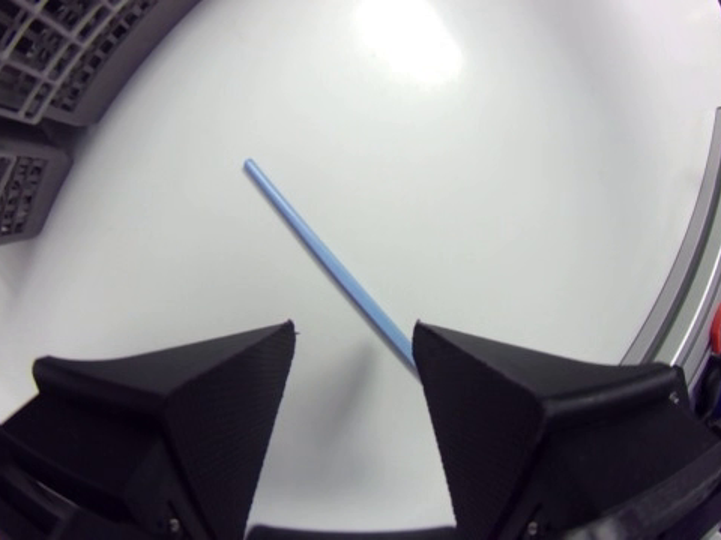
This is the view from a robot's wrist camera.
Is pixel (250, 99) nearer to the point the photo was taken from than the white desk at (518, 165)? (Y/N)

Y.

is the thin blue plastic straw at (323, 251) further away than 0.08 metres from cam
(Y/N)

Y.

Pixel (233, 210) is how far from the camera?

0.123 metres.

